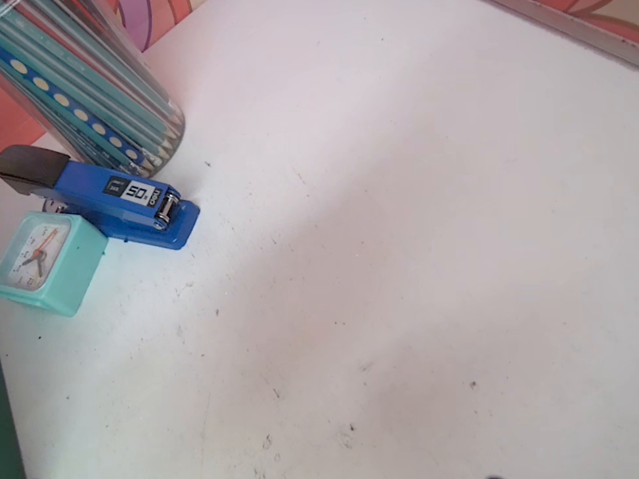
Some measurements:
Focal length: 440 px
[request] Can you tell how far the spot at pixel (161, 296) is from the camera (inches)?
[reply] Approx. 10.5 inches
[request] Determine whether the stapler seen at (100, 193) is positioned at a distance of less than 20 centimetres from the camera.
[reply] No
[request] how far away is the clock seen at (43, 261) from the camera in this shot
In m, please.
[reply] Approx. 0.274 metres
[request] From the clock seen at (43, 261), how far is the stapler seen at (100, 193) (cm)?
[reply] Approx. 6.0 centimetres
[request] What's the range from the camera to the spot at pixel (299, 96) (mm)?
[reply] Approx. 323 millimetres
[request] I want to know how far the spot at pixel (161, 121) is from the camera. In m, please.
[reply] Approx. 0.310 metres
